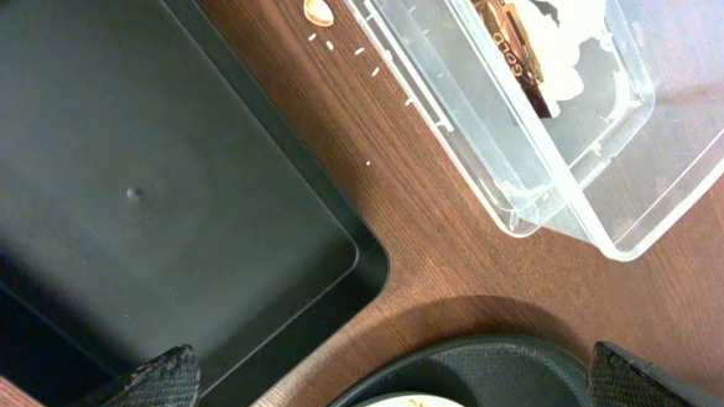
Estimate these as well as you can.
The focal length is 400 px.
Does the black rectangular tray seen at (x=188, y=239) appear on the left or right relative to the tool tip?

Left

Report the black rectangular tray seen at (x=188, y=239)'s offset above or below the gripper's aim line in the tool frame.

Down 4.5 centimetres

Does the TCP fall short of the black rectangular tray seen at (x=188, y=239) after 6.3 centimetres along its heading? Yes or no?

Yes

